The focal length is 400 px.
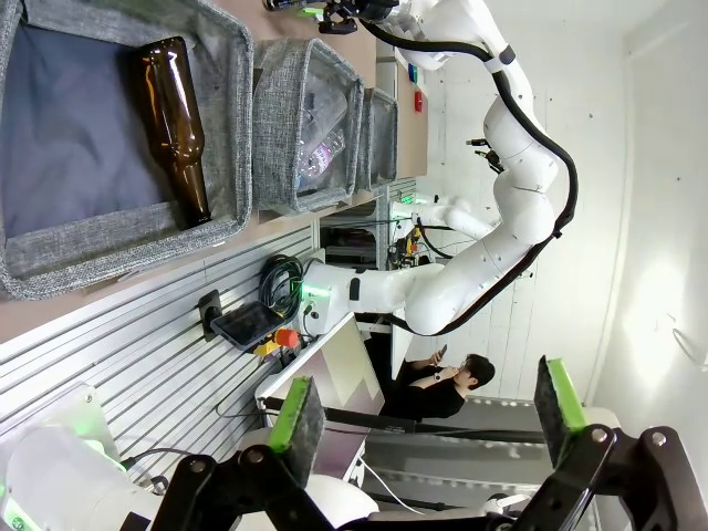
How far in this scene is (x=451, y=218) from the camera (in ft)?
6.90

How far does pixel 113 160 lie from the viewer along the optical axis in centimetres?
30.1

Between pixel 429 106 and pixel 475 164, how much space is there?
687mm

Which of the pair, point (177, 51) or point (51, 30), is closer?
point (51, 30)

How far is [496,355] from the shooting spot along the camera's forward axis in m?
3.81

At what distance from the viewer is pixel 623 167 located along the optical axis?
2896mm

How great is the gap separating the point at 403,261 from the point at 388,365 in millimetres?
619

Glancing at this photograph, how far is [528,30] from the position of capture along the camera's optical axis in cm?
291.1

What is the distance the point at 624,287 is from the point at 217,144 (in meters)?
3.63

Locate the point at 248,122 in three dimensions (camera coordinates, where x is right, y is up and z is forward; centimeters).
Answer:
(-11.3, 15.8, 39.6)

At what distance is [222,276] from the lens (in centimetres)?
73.4

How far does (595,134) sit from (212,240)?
3625 millimetres

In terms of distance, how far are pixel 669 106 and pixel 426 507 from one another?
3039mm

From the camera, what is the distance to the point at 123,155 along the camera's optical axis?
31.0 cm

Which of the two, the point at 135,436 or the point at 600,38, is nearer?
the point at 135,436

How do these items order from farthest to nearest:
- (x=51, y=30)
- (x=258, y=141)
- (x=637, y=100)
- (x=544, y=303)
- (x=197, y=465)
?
1. (x=544, y=303)
2. (x=637, y=100)
3. (x=258, y=141)
4. (x=51, y=30)
5. (x=197, y=465)

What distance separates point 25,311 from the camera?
0.23m

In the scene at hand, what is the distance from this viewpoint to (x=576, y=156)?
3062 mm

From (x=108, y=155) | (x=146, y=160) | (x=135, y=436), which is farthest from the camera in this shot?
(x=135, y=436)

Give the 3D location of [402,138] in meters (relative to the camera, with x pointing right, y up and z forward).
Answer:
(0.257, 0.716, 2.073)

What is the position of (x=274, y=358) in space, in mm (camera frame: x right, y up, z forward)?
(-192, -211, 942)

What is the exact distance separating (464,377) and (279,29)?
2.56 m

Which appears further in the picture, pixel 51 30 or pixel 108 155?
pixel 108 155
